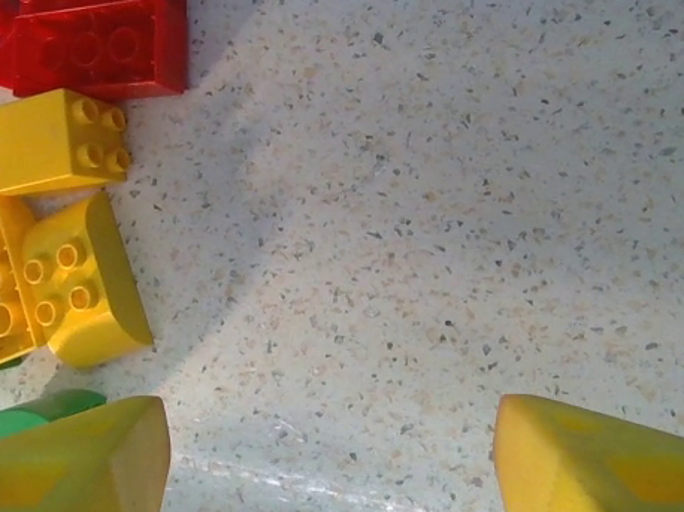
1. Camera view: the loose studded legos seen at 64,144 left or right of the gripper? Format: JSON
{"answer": "left"}
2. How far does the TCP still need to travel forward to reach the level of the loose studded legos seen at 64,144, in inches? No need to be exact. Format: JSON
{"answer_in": 5}
